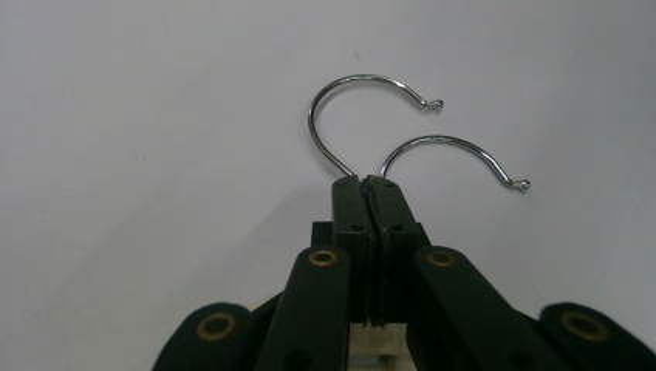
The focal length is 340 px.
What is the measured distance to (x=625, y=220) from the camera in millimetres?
115

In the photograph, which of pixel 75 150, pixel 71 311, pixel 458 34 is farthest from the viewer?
pixel 458 34

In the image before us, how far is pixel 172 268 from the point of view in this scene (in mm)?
103

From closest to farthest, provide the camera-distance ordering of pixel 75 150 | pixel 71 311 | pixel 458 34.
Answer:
pixel 71 311
pixel 75 150
pixel 458 34

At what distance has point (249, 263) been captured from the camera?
104 millimetres

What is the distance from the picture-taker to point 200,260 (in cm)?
10.4

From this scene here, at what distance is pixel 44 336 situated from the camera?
0.093 m

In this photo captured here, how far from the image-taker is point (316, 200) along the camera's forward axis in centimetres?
11.5

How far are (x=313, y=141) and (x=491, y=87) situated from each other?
0.079 metres

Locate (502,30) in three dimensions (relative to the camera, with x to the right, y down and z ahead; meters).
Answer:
(0.081, -0.073, 0.156)

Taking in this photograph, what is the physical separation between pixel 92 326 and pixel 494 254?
0.123m

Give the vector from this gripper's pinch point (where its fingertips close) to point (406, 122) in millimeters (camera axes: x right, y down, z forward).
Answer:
(21, -32, 17)

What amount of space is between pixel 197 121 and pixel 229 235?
0.048 m

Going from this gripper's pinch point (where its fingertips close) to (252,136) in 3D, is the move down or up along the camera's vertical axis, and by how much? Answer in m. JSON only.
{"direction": "up", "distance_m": 0.026}

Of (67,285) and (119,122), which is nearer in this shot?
(67,285)

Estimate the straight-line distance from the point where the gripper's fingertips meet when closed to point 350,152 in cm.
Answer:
2.2

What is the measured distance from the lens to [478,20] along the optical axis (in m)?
0.158

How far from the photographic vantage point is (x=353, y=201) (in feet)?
0.277

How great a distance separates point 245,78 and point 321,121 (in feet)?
0.124

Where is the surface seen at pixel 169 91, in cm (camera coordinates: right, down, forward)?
(-6.3, -3.7, 13.3)

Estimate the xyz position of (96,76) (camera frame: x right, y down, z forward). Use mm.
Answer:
(-94, -44, 135)

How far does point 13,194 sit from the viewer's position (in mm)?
112

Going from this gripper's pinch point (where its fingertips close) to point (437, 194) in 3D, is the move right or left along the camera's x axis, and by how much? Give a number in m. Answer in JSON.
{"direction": "right", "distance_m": 0.028}

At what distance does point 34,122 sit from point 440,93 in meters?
0.157

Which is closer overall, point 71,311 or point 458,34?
point 71,311

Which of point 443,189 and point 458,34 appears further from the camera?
point 458,34
